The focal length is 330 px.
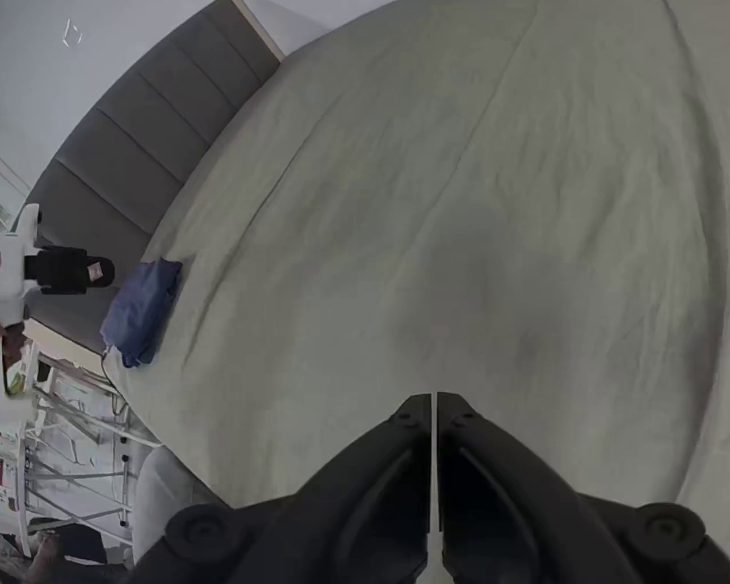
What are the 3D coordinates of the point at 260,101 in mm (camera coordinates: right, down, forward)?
(-310, -506, 777)

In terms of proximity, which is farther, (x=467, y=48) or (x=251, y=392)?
(x=467, y=48)

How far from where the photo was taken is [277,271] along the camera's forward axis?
346 mm

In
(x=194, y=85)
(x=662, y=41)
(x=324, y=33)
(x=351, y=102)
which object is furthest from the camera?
(x=324, y=33)

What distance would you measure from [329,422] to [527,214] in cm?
21.2

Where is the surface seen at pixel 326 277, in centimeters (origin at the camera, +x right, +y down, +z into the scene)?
(-3.5, -1.3, 29.9)

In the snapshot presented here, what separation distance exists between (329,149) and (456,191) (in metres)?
0.222

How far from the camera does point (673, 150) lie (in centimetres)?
15.6

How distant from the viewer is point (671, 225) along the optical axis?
0.475 feet

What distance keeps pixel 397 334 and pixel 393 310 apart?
0.019 m

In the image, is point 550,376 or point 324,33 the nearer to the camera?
point 550,376

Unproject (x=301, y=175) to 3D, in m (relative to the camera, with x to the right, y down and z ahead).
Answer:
(-0.089, -0.152, 0.414)

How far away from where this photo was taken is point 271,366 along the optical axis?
0.292m

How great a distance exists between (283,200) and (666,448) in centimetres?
44.5

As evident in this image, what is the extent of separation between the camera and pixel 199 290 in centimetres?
43.8

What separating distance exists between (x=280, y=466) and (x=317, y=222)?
0.779ft

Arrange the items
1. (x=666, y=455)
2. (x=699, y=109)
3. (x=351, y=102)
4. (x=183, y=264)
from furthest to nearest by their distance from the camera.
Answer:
(x=183, y=264), (x=351, y=102), (x=699, y=109), (x=666, y=455)

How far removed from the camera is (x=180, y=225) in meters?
0.626

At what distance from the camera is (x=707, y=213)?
0.129m

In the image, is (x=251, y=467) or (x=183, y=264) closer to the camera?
(x=251, y=467)

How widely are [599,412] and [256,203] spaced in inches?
18.08

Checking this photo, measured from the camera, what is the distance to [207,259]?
46.5 cm

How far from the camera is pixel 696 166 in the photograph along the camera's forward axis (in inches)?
5.52
